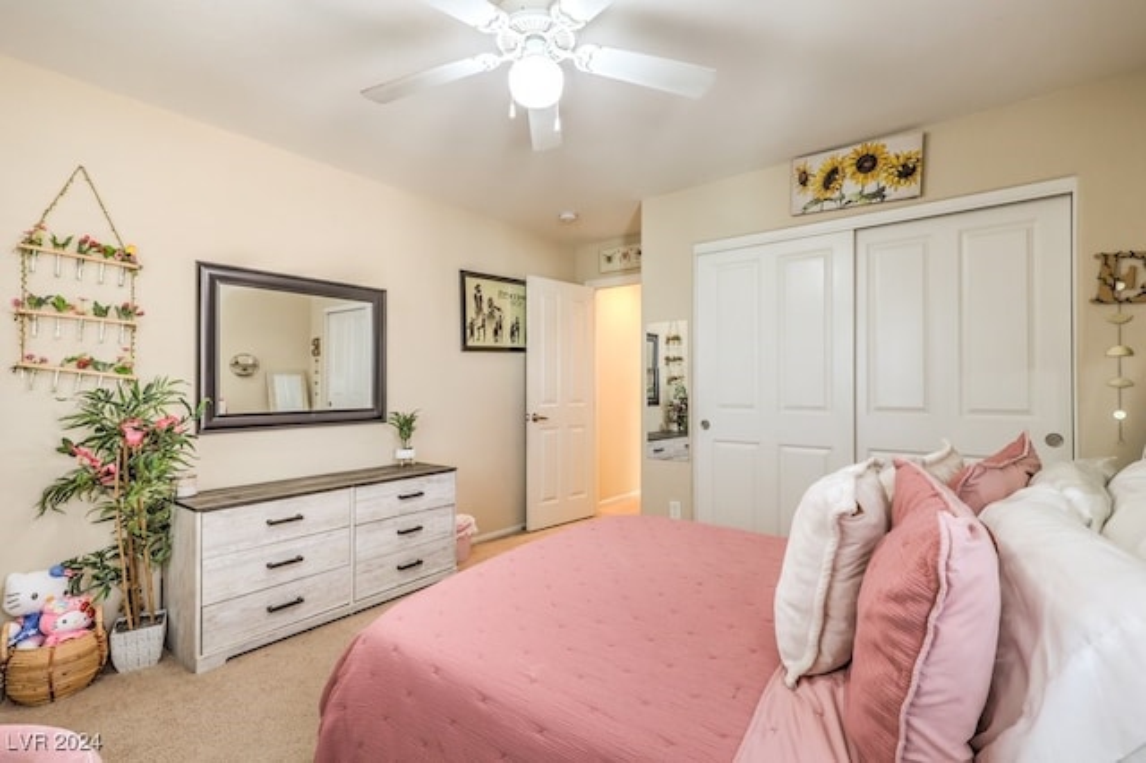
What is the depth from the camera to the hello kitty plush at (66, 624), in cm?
213.1
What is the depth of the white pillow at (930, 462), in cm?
153.9
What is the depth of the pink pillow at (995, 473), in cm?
138.8
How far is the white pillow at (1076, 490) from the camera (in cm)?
127.9
